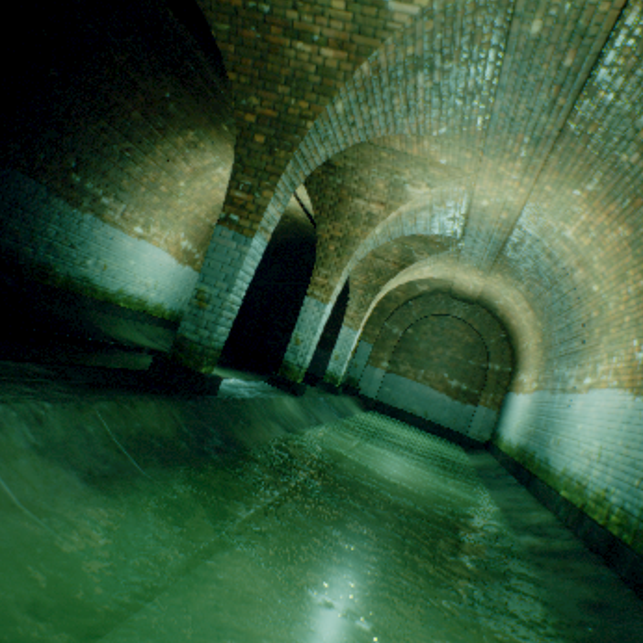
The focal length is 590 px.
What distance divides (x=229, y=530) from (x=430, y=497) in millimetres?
5678

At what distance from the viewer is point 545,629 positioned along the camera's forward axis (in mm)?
4324

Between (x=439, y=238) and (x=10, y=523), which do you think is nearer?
(x=10, y=523)

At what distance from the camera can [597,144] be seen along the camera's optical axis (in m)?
6.91

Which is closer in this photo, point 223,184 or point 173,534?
point 173,534

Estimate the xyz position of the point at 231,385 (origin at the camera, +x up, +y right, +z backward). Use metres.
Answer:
(-0.91, -1.33, -8.59)

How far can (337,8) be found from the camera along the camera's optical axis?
554 centimetres

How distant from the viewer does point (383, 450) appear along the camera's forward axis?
12.3m

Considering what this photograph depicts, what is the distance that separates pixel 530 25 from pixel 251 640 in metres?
5.24

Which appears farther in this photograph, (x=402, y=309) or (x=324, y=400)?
(x=402, y=309)

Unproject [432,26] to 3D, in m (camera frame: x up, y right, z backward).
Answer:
(2.78, 1.03, -5.56)

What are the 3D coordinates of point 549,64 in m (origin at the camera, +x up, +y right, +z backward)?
(2.47, 2.16, -5.73)

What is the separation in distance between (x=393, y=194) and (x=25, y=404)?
8.11 metres

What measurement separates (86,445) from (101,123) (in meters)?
8.34

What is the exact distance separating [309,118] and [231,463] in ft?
11.8

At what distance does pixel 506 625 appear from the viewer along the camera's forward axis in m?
4.15

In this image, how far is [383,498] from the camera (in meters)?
7.44

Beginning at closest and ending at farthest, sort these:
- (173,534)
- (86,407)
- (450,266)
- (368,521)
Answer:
(173,534), (86,407), (368,521), (450,266)

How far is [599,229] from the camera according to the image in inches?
335

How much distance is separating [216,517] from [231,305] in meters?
3.07

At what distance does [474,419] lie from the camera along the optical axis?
20145mm

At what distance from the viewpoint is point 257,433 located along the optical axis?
698 centimetres

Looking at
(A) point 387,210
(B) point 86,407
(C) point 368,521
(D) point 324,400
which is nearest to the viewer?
(B) point 86,407
